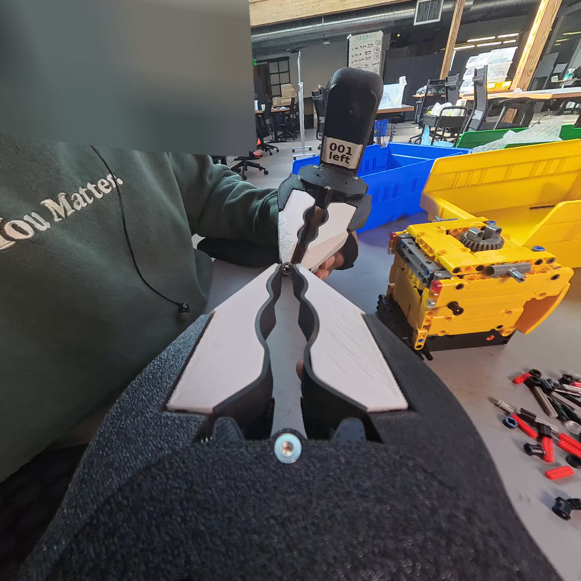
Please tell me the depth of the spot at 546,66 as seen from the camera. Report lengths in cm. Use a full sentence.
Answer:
The spot at 546,66 is at a depth of 447.6cm.
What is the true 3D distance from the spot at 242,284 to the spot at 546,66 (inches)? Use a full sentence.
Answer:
Measured in 3D, the distance from the spot at 242,284 to the spot at 546,66 is 295.9in.
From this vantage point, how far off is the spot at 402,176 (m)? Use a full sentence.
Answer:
The distance between the lens and the spot at 402,176 is 0.418m.
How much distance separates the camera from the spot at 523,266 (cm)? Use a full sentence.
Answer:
The distance from the camera to the spot at 523,266 is 16.1cm.
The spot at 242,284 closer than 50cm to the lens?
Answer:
yes
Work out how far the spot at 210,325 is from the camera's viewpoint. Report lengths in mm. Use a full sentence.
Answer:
Relative to the camera, the spot at 210,325 sits at a depth of 90mm.
